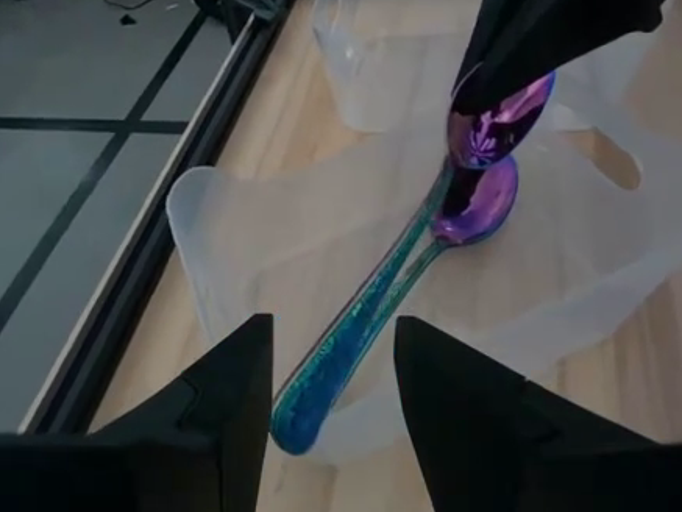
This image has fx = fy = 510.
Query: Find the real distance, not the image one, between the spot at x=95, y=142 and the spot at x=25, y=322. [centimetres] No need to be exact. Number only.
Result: 77
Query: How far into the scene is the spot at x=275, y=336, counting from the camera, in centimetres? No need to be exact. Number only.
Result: 27
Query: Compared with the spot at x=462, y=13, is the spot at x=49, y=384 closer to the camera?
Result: Yes.
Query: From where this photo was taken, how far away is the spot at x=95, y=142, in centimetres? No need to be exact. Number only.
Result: 182
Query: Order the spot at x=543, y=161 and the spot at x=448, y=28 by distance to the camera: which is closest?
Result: spot at x=543, y=161
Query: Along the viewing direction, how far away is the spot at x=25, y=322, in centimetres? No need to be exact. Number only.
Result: 135
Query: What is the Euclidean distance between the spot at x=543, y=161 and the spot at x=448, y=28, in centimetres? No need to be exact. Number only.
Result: 17
